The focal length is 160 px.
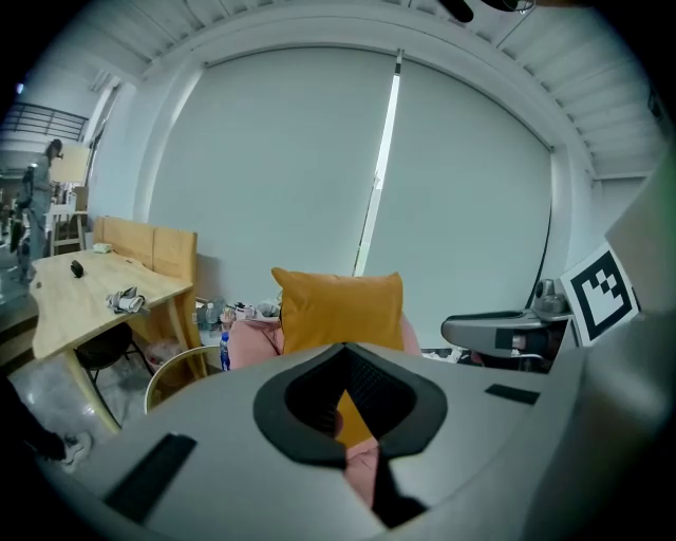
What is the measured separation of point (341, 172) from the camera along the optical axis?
2.684ft

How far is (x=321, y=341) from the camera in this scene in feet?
0.977

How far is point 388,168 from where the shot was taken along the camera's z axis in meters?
0.774

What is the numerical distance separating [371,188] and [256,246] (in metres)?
0.762

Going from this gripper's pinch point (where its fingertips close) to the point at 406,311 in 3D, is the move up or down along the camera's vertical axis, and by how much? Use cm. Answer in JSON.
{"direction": "down", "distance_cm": 21.5}

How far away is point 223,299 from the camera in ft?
3.209

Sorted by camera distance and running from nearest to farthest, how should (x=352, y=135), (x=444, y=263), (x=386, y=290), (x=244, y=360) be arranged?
1. (x=244, y=360)
2. (x=386, y=290)
3. (x=352, y=135)
4. (x=444, y=263)

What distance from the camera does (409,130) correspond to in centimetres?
72.0

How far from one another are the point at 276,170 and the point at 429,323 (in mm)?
1375

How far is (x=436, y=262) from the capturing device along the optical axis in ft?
2.886

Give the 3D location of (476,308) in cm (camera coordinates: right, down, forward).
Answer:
(102.3, 29.3, 95.3)

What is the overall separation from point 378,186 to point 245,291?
1.048 m

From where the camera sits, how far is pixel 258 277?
948 millimetres

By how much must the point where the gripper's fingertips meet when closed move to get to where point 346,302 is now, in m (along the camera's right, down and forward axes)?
(0.008, 0.020, 0.226)

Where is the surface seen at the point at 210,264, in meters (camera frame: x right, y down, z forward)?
(-0.889, -0.028, 0.928)

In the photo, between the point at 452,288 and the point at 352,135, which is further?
the point at 452,288

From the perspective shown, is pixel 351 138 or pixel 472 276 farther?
pixel 472 276

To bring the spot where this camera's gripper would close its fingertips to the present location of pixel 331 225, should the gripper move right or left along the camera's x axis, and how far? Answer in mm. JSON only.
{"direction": "left", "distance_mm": 55}

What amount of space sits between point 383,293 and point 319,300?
0.577 feet

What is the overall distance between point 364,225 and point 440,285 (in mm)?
614

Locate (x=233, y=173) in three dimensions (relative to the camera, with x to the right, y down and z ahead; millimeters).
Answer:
(-659, -594, 804)

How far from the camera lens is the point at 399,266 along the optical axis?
0.883 m

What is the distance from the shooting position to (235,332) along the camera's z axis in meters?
0.319

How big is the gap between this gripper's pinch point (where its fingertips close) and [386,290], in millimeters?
320

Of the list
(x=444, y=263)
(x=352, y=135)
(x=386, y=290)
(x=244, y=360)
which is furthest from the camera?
(x=444, y=263)

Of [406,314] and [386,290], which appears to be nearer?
[386,290]

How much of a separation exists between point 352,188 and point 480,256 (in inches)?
37.56
